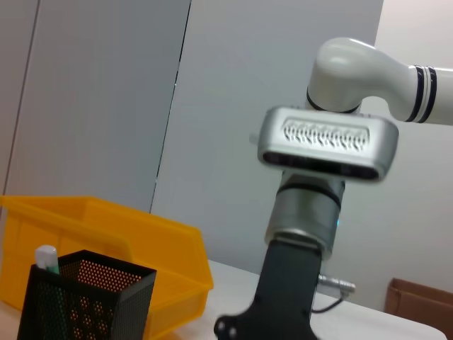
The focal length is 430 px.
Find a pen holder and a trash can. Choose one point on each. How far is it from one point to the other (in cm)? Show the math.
Pen holder: pixel (78, 298), depth ~ 30.6 cm
Trash can: pixel (141, 241), depth ~ 55.3 cm
Difference across the image ~ 0.1 cm
Depth difference = 55.3 - 30.6 = 24.7 cm
Straight-line distance = sqrt(difference across the image**2 + depth difference**2) = sqrt(0.1**2 + 24.7**2) = 24.7 cm
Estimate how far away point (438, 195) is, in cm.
265.6
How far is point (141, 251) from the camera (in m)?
0.552
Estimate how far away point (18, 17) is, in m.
0.533
